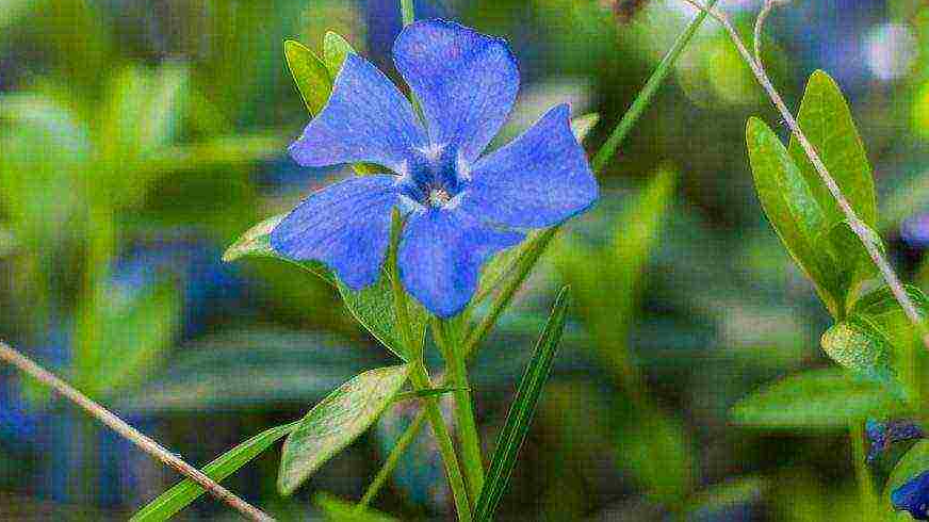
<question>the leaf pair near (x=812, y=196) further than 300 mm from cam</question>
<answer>no</answer>
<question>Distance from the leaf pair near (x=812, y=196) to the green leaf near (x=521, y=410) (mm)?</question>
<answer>37 mm</answer>
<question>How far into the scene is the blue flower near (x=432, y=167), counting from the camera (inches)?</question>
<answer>7 in</answer>
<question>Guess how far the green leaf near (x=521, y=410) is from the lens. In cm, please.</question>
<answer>18 cm</answer>
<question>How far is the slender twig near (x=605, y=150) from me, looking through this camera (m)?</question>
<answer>0.19 m</answer>
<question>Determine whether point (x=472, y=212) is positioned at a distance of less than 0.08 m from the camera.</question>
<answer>no</answer>
